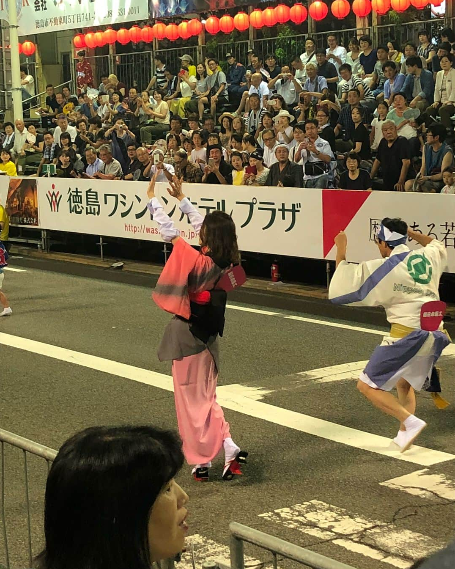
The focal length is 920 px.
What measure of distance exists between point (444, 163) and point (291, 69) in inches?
293

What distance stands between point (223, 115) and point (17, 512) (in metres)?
14.4

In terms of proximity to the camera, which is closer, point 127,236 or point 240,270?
point 240,270

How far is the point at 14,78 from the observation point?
2286cm

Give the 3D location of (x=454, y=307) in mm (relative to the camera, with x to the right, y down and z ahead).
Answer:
(3015, 309, 12241)

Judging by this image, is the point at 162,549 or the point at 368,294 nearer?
the point at 162,549

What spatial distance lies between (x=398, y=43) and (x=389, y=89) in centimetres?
345

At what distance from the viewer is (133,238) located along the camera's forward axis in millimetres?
16563

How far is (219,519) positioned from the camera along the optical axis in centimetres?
578

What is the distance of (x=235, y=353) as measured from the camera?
1019cm

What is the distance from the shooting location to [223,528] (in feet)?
18.4

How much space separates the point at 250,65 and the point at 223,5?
2023 millimetres

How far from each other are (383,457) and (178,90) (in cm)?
1795

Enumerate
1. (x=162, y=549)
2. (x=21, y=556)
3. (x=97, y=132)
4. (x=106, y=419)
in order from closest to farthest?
(x=162, y=549)
(x=21, y=556)
(x=106, y=419)
(x=97, y=132)

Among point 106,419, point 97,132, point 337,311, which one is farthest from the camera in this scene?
point 97,132

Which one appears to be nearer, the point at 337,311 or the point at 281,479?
the point at 281,479

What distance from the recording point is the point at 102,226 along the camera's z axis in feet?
56.3

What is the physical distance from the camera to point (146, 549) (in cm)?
217

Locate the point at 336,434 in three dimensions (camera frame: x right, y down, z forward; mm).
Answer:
(874, 1201, 7406)

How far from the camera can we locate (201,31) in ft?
83.0

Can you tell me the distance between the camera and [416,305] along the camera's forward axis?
7.04 metres

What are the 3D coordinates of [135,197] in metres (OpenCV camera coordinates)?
(-1.63, -1.54, 16.31)

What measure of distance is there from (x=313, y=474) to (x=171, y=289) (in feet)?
5.42
